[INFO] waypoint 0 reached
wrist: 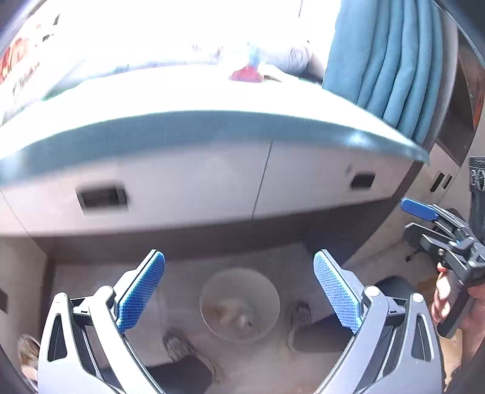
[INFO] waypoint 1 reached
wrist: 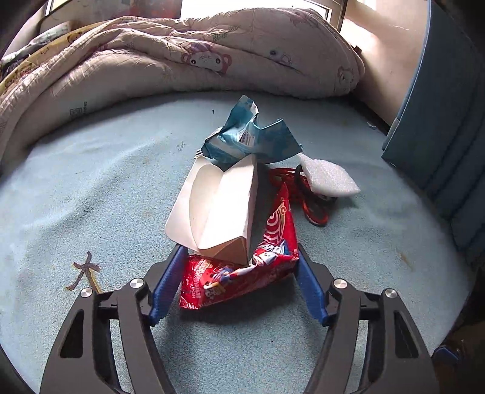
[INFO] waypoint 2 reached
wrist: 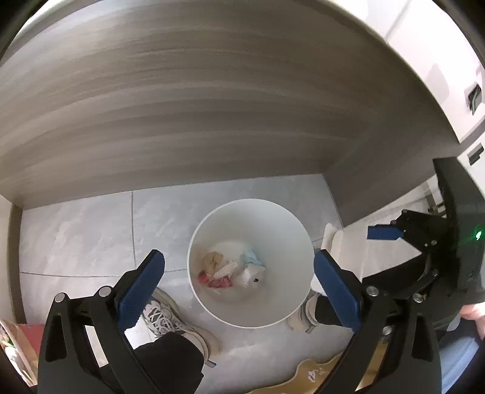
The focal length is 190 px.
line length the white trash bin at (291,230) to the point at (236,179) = 0.34 meters
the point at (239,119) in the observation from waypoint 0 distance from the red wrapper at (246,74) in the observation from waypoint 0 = 0.17 meters
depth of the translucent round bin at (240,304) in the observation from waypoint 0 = 0.66 meters
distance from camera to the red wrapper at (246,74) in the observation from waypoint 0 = 0.25 meters
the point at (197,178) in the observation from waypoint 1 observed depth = 0.13 meters
